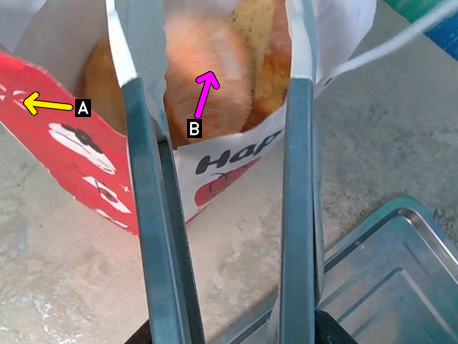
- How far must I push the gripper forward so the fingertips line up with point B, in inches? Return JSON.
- {"result_in": 8}
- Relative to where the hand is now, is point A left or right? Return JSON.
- {"result": "left"}
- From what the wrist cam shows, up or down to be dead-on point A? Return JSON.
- {"result": "up"}
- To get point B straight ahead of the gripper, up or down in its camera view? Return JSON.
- {"result": "up"}
